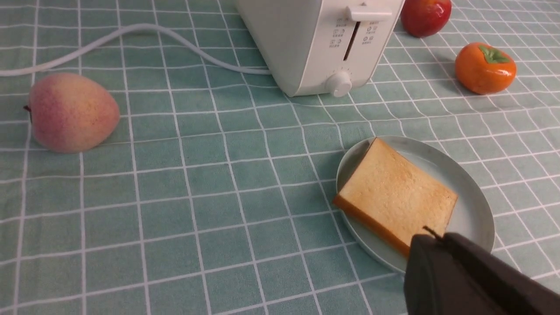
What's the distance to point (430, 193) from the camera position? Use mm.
about 404 millimetres
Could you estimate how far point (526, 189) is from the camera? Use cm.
about 50.4 centimetres
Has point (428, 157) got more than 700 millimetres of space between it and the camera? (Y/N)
N
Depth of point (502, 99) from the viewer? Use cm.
about 62.0 centimetres
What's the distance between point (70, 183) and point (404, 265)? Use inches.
about 12.7 inches
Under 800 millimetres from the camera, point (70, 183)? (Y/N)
Y
